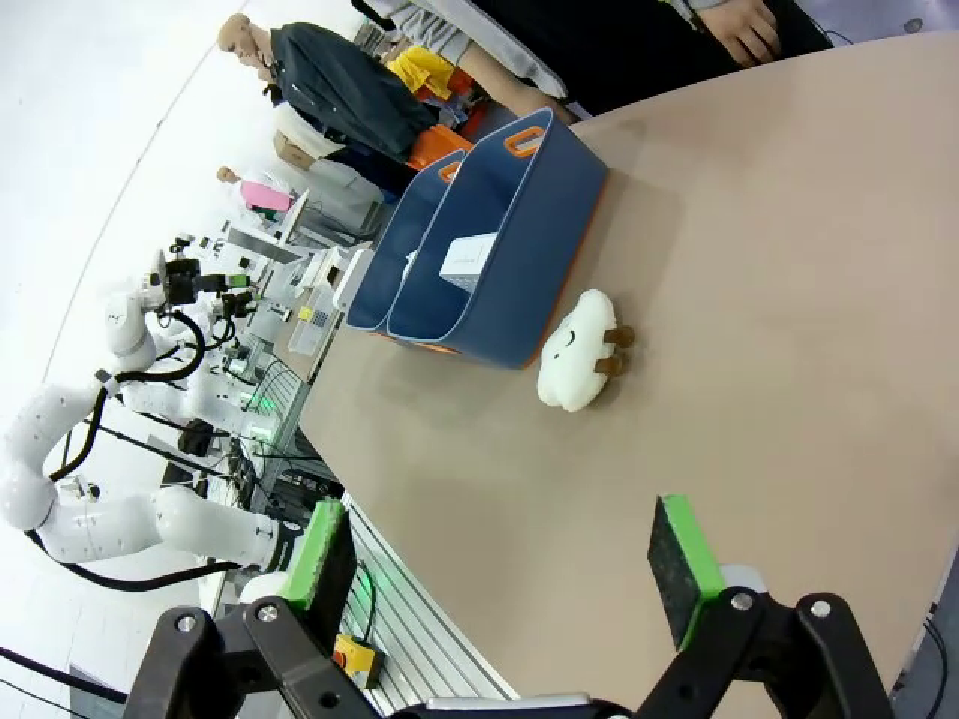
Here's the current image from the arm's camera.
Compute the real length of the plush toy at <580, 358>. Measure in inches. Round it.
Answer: Somewhere around 4 in.
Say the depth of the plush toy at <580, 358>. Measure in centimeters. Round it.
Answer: Around 42 cm.
